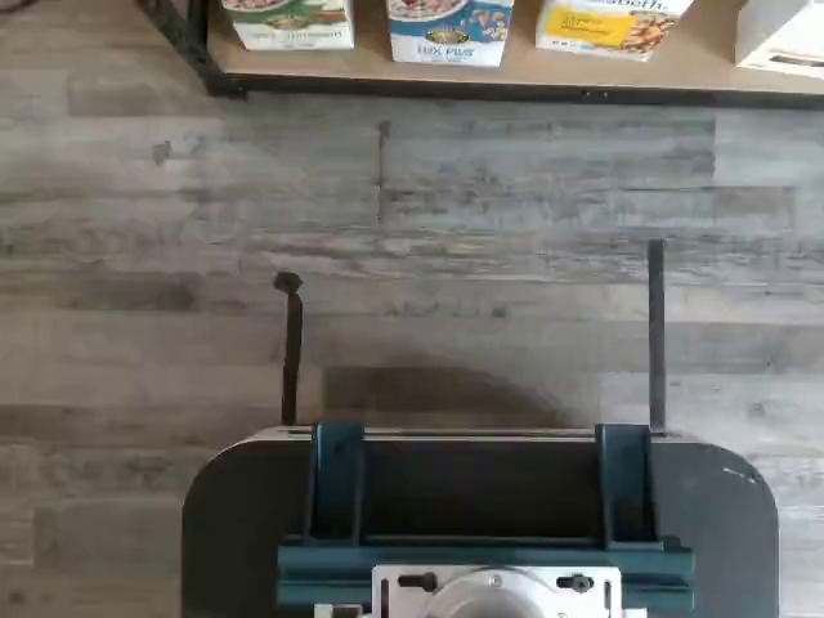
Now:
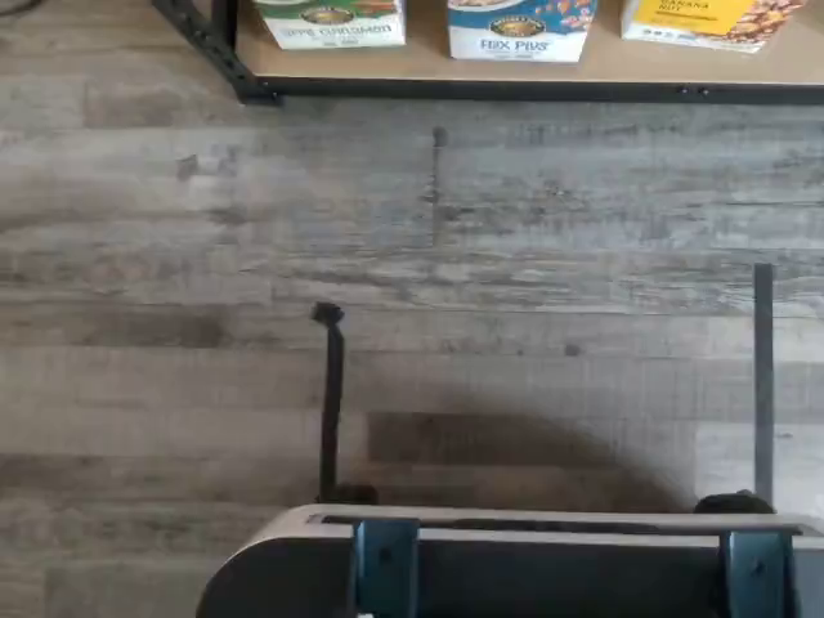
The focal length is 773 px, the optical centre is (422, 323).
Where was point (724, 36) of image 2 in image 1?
[618, 47]
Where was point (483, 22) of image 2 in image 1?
[419, 31]
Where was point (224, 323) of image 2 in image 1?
[196, 290]
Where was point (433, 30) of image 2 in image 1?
[377, 37]
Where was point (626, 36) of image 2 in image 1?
[539, 46]
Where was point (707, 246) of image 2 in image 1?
[610, 225]
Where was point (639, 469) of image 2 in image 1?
[554, 412]
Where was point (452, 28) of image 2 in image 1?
[393, 36]
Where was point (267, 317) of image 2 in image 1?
[234, 284]
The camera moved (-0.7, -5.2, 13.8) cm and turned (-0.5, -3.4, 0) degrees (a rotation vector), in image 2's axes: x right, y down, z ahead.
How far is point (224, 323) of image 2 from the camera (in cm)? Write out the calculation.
Match in image 1: (196, 290)
Lens distortion: small
With the camera's turn undone = (196, 290) rotated by (0.5, 3.4, 0) degrees = (245, 284)
Disparity in y = 284 − 323 = -39 px
Pixels from centre = 284 − 323 = -39 px
Depth = (focal length × move down − pixels from centre × move ahead) / disparity = (773 × (-5.2) − (-39) × 13.8) / (-39) = (-4019.6 − (-538.2)) / (-39) = -3481.4 / (-39) = 89.3 cm
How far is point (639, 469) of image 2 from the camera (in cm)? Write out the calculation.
Match in image 1: (554, 412)
Lens distortion: small
With the camera's turn undone = (554, 412) rotated by (0.5, 3.4, 0) degrees = (602, 406)
Disparity in y = 406 − 469 = -63 px
Pixels from centre = 406 − 323 = 83 px
Depth = (focal length × move down − pixels from centre × move ahead) / disparity = (773 × (-5.2) − 83 × 13.8) / (-63) = (-4019.6 − 1145.4) / (-63) = -5165 / (-63) = 82.0 cm
